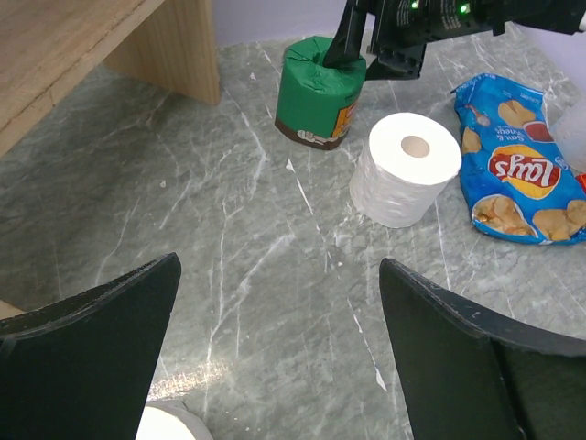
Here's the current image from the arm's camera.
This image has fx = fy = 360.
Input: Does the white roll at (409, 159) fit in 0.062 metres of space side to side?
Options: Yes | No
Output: No
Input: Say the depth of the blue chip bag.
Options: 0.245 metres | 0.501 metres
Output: 0.501 metres
